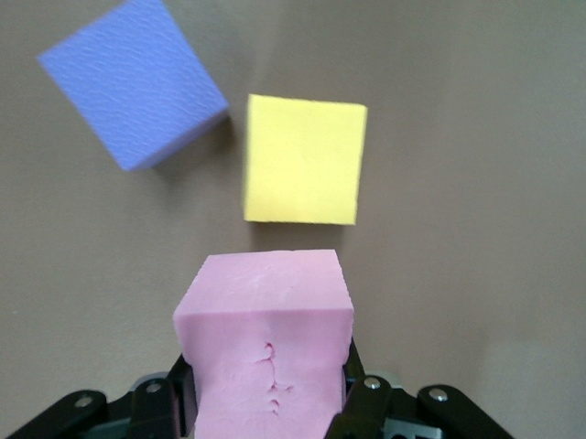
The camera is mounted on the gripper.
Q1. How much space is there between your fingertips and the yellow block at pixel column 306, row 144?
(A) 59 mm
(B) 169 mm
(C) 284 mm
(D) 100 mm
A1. D

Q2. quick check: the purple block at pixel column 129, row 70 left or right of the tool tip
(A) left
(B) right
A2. A

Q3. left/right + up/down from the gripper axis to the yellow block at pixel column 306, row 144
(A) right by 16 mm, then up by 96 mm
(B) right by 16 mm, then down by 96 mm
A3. A

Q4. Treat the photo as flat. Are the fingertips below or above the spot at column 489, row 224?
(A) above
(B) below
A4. B

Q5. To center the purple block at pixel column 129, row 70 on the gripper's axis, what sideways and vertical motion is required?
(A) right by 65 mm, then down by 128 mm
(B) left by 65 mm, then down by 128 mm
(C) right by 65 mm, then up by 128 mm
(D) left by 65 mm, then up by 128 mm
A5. D

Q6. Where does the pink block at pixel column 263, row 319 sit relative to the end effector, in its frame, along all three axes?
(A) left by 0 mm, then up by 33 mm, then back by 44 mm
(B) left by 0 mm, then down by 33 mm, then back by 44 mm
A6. A

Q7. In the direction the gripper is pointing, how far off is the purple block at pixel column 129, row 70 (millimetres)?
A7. 13 mm

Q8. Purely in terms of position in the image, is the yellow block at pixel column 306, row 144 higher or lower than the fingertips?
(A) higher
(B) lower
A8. A

